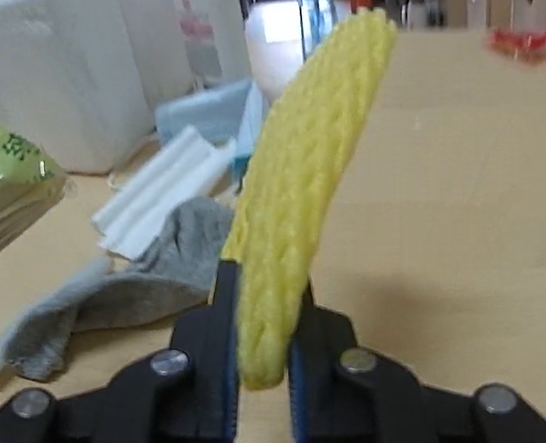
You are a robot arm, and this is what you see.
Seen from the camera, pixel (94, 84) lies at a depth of 31.5 cm.
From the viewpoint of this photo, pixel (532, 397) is 17.0 cm away.
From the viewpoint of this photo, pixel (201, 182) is 31.3 cm away.
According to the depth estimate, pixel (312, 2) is 38.6 cm from the camera.
